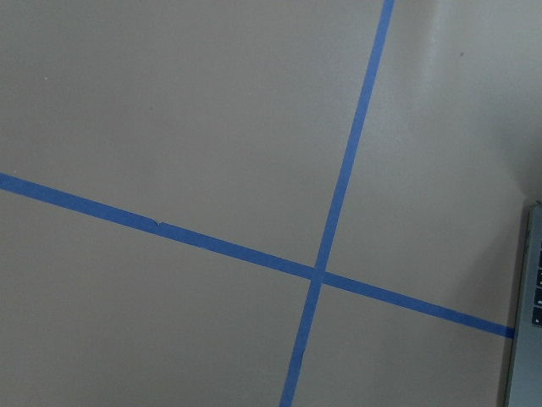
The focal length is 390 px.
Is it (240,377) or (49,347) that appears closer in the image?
(49,347)

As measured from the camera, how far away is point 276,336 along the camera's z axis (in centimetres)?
30.2

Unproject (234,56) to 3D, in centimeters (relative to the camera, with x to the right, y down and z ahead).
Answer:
(-2.9, -11.6, 30.7)

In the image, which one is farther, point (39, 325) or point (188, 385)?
point (188, 385)

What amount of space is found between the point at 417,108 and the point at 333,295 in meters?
0.188

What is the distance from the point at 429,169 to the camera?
360 millimetres

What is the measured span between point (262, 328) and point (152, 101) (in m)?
0.187

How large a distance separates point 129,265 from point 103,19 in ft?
0.574

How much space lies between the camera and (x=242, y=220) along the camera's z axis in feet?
0.983

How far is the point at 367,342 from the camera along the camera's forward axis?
1.070 ft

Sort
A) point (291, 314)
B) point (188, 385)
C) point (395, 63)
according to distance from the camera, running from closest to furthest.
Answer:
point (188, 385) → point (291, 314) → point (395, 63)

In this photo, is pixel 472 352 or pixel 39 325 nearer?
pixel 39 325

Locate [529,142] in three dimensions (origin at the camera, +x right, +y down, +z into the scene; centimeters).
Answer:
(26.7, -6.4, 40.4)

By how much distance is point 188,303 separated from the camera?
0.282m

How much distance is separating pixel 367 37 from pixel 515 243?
24.6 cm

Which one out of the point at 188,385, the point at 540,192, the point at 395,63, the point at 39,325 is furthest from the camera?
the point at 540,192

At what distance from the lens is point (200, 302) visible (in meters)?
0.285

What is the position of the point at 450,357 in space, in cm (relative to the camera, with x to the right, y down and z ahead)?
(16.0, 13.6, 35.1)

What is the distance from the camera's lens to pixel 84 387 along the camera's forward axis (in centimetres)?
25.7

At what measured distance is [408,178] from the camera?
13.85 inches

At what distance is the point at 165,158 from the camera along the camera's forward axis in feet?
0.934

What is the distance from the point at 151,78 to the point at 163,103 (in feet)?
0.065

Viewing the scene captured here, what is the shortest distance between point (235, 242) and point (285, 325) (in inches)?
3.00
